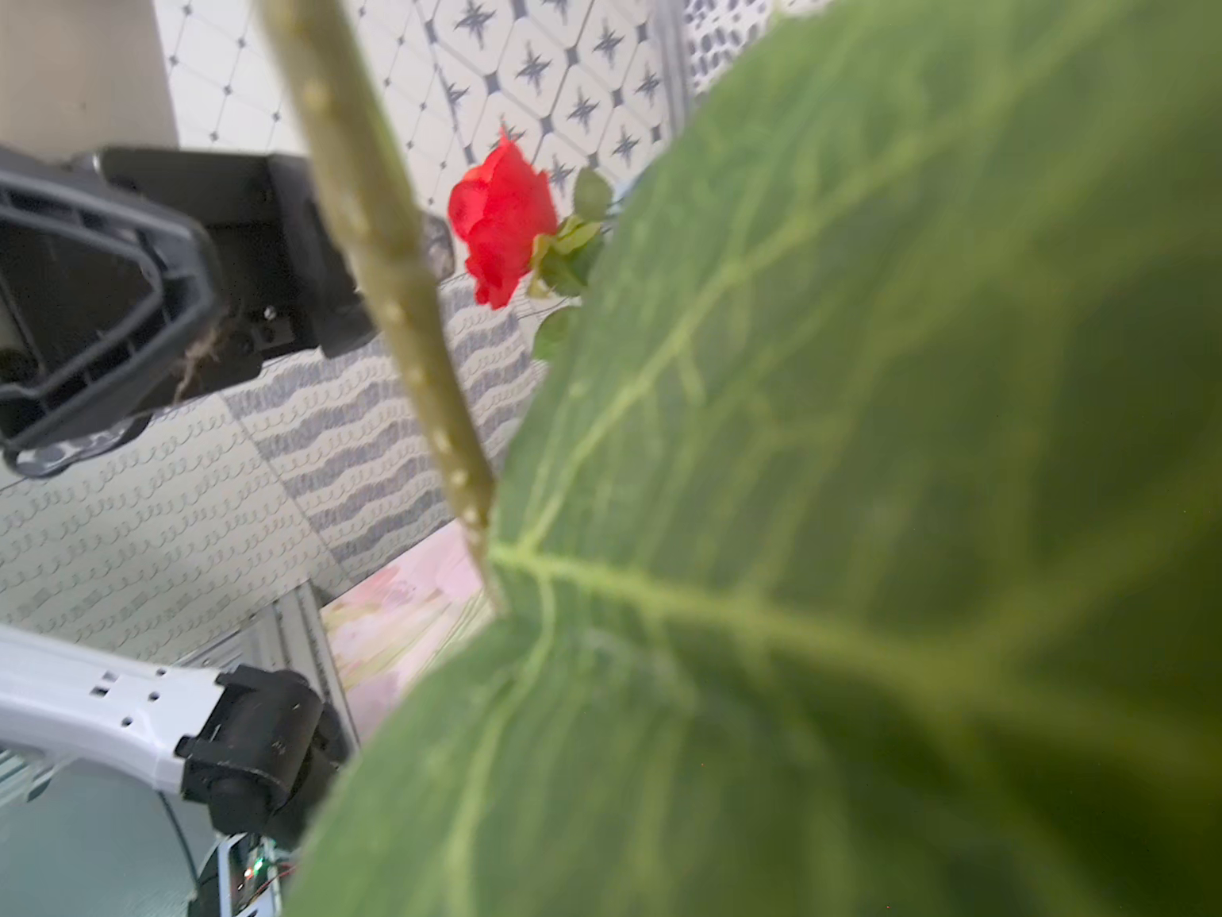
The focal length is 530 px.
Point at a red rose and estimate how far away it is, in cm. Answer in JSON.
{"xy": [501, 196], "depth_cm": 28.9}
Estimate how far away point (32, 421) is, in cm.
12.6
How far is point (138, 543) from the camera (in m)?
0.581
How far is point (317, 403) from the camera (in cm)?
62.9
